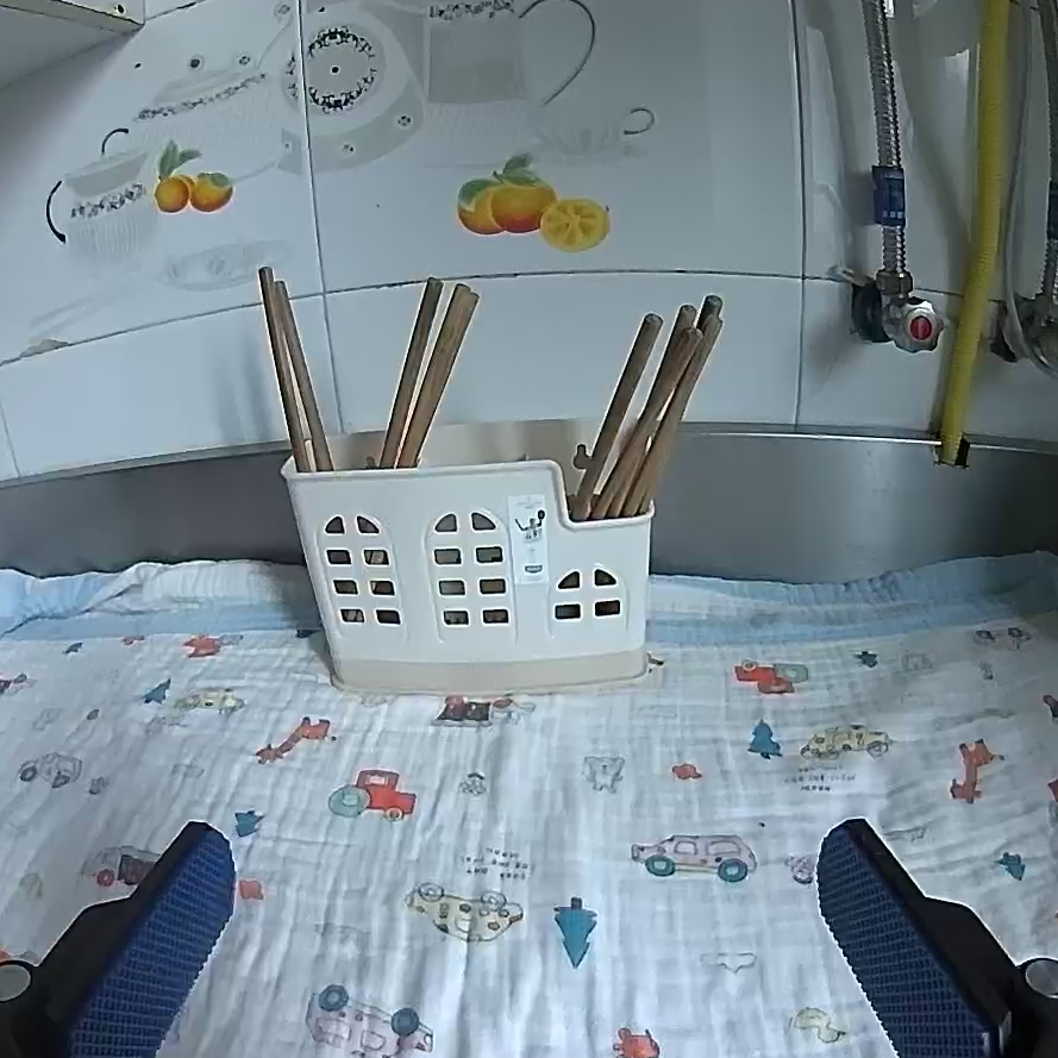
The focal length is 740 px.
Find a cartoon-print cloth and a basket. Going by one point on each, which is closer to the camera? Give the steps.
Cartoon-print cloth: pixel (525, 1057), depth ≈ 23.4 cm
Basket: pixel (452, 574), depth ≈ 38.6 cm
Compare the depths: 23.4 < 38.6
Closer to the camera: cartoon-print cloth
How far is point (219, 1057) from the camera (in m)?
0.233
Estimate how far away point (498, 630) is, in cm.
40.5
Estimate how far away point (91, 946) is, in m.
0.073
